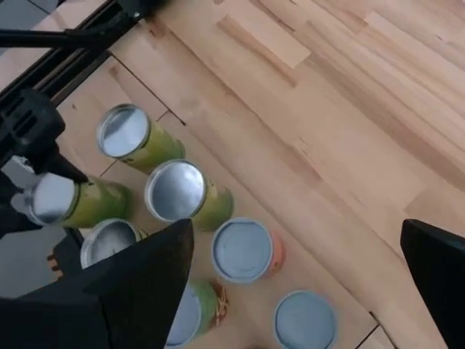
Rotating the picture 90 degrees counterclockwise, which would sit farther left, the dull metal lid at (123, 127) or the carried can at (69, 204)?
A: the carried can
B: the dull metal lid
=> B
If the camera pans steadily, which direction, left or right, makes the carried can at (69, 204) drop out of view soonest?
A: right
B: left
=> A
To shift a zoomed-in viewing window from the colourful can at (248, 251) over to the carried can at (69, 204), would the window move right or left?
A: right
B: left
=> B
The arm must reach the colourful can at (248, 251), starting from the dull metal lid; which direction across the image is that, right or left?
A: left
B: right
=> B
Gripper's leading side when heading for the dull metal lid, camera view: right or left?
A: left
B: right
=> A
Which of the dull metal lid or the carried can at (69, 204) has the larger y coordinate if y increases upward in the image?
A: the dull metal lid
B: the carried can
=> A
